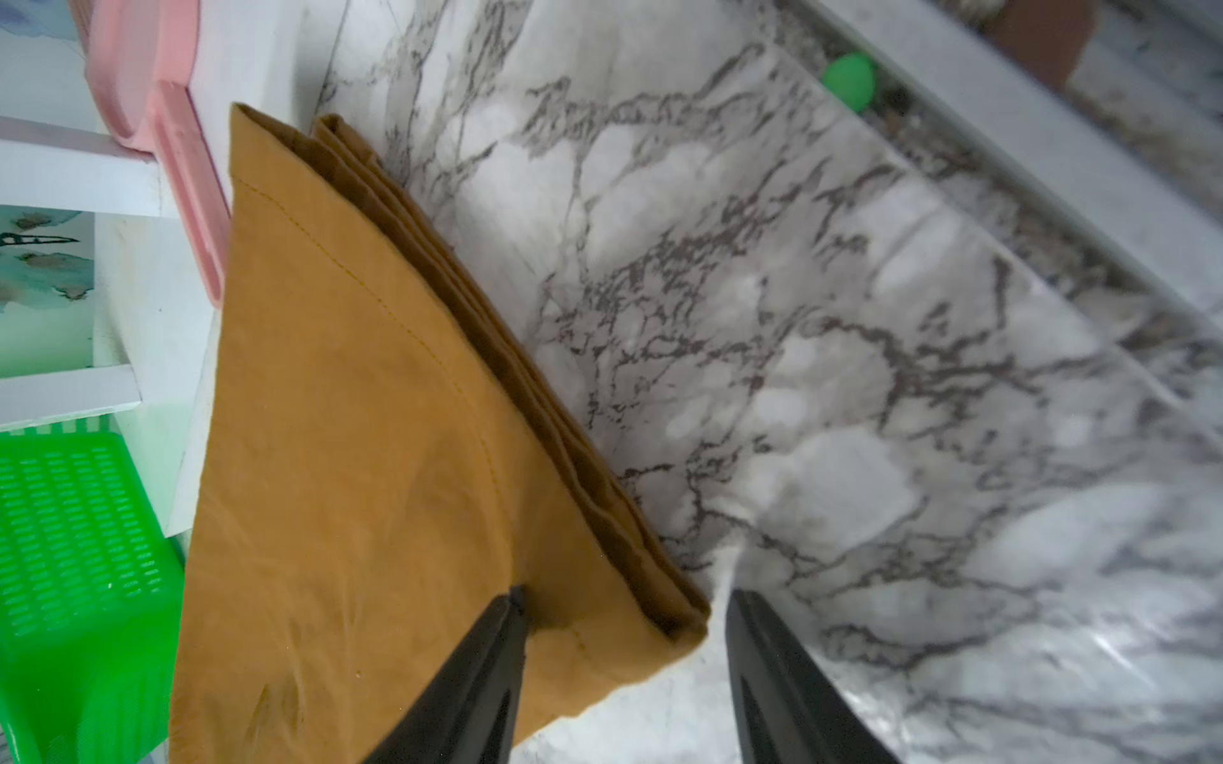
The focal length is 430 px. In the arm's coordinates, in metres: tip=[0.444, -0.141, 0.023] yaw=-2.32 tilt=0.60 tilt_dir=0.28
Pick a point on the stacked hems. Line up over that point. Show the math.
Stacked hems: pixel (661, 596)
Where the gripper would land: (660, 593)
Error right in the image ≈ 0.005 m
Error up in the image ≈ 0.008 m
Image right, in the arm's axes = (cos(yaw), sin(yaw)) = (cos(-2.32), sin(-2.32)) = (-0.681, -0.732)
Image up, in the arm's axes = (-sin(yaw), cos(yaw)) = (0.732, -0.681)
Move = error right × image right + error up × image up = 0.005 × (-0.681, -0.732) + 0.008 × (0.732, -0.681) = (0.002, -0.009) m
Target = tip + move = (0.444, -0.141) + (0.002, -0.009) = (0.446, -0.150) m
Length of the move = √(0.002² + (-0.009)²) = 0.009 m
Already lined up (within 0.02 m)? 0.009 < 0.02, so yes
